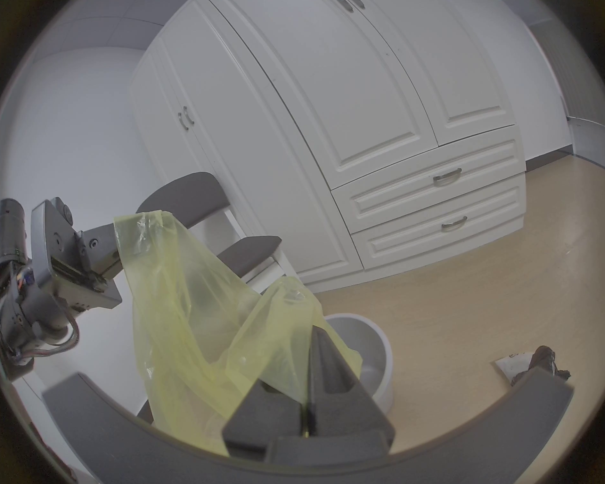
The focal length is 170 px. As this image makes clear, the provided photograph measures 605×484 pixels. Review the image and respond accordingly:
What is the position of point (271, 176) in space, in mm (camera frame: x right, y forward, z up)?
(-118, 596, 245)

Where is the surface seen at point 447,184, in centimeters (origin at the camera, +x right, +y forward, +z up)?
(48.8, 43.1, 19.5)

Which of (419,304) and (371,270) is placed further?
(371,270)

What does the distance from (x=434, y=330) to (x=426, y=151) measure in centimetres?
55.2

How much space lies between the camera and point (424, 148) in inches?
16.16

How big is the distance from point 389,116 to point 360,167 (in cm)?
19.0

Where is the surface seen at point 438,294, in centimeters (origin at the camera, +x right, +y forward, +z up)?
(47.8, 46.5, -18.2)

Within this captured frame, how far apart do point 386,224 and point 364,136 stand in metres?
0.310

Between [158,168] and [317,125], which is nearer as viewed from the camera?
[317,125]

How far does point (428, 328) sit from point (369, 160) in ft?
1.822

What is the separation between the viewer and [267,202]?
2.140 ft

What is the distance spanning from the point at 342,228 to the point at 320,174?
0.708ft

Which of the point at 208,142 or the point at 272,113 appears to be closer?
the point at 272,113

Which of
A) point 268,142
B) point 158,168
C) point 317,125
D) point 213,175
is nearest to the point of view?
point 317,125

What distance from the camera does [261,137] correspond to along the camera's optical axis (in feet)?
1.739

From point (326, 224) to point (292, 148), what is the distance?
30.4 cm

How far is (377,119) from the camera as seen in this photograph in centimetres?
41.4

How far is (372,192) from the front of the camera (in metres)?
0.526

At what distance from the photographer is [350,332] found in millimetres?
346

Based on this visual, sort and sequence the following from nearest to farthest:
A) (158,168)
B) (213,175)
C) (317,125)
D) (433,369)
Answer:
1. (433,369)
2. (317,125)
3. (213,175)
4. (158,168)

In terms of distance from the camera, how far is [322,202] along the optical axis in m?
0.593

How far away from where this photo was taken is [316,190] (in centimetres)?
57.7

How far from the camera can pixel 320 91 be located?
414 mm
